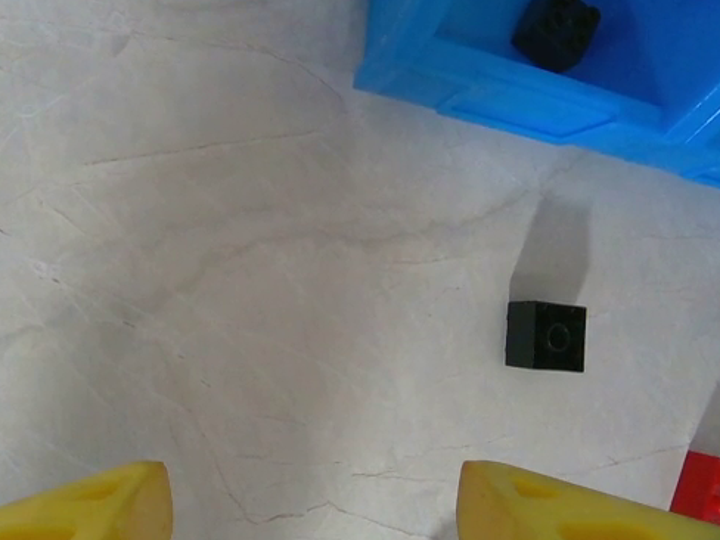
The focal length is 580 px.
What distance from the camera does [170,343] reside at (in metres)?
0.229

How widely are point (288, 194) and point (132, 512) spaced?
0.194 metres

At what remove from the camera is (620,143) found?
11.38 inches

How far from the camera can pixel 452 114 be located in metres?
0.264

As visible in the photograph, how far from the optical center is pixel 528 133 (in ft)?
0.927

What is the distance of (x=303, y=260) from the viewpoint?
25.5 cm

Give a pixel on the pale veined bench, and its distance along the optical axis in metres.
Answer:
(140,214), 0.228 metres

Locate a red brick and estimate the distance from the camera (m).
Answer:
(716, 493), 0.324 m

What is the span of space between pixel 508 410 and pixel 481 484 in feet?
0.734

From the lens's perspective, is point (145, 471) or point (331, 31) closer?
point (145, 471)

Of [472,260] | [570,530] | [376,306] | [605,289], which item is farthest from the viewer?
[605,289]

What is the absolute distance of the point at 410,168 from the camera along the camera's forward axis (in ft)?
0.926

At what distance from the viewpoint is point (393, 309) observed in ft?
0.894

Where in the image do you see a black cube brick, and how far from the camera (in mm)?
[545,334], 280 mm

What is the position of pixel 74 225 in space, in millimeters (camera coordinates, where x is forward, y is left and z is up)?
(217, 111, 18)

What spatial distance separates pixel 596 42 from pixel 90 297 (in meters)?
0.284

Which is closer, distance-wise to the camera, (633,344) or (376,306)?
(376,306)

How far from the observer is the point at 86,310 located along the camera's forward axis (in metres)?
0.216

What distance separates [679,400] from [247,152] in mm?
280

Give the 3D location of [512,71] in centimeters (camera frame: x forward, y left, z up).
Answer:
(24.1, -6.1, 8.0)
